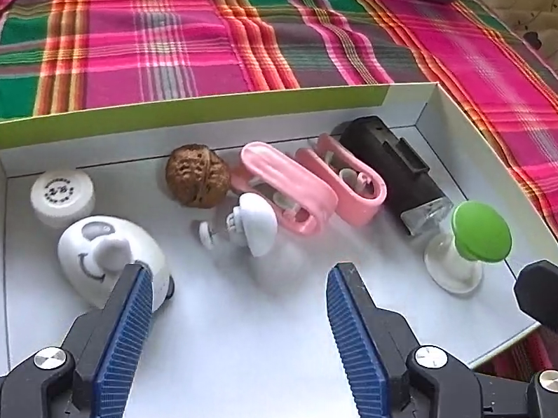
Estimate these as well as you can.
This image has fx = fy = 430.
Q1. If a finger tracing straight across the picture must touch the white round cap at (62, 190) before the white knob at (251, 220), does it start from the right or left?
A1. left

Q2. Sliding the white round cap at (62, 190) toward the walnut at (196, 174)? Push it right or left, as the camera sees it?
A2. right

